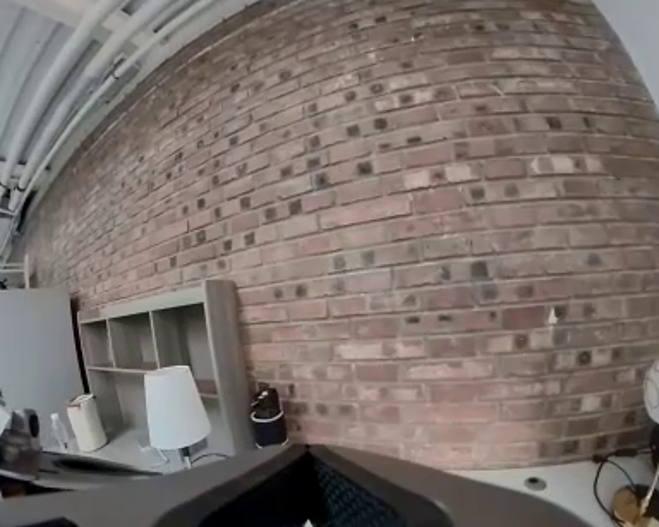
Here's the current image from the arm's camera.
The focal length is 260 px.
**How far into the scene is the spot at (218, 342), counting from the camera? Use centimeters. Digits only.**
65.0

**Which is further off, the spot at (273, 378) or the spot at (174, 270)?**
spot at (174, 270)

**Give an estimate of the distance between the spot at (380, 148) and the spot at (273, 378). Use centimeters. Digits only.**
70.4

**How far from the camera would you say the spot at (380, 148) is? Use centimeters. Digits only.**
67.7

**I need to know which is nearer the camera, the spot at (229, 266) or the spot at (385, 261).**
spot at (385, 261)

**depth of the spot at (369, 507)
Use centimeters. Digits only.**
5.4

